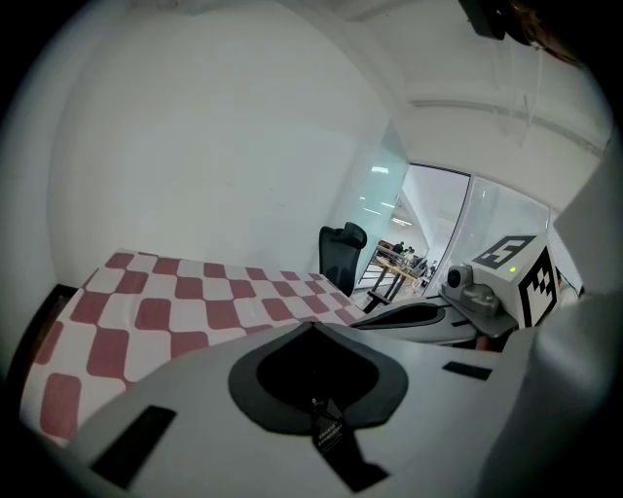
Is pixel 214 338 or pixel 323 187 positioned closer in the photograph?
pixel 214 338

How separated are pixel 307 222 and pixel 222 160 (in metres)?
0.789

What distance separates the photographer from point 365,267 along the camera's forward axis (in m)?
2.166

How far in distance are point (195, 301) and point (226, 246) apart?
77.2 cm

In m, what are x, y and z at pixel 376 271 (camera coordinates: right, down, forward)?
(1.387, 0.477, 3.023)

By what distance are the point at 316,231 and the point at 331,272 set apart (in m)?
0.462

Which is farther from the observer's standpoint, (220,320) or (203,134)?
(203,134)

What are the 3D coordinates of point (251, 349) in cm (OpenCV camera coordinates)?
(-3.0, 5.0, 6.2)

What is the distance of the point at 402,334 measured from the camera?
9.2cm

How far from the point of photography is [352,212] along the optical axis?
60.21 inches

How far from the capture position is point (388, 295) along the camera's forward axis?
110.01 inches

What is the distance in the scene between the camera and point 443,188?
165.7cm

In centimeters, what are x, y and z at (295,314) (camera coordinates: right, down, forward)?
(-4.5, 17.3, 37.1)

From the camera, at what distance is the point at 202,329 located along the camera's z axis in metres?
0.214

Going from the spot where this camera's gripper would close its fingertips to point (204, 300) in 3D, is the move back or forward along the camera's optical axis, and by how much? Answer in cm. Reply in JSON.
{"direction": "forward", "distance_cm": 16.9}

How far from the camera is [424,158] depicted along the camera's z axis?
157.6cm

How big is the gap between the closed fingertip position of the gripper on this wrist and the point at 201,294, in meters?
0.326

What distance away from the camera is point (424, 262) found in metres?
2.252

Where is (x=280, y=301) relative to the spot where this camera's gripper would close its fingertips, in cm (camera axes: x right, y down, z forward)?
(-9.8, 9.3, 29.3)

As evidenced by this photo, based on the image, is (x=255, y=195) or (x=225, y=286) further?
(x=255, y=195)

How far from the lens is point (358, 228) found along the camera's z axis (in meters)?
1.098

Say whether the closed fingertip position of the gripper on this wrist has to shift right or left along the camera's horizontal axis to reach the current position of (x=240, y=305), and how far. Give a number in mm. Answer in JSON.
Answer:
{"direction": "left", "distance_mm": 178}

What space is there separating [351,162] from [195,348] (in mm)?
1568

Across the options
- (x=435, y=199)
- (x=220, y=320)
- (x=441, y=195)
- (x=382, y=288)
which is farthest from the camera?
(x=382, y=288)

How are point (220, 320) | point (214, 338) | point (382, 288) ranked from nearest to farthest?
point (214, 338) → point (220, 320) → point (382, 288)

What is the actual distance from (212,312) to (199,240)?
2.566 ft

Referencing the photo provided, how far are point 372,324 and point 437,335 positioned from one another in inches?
2.24
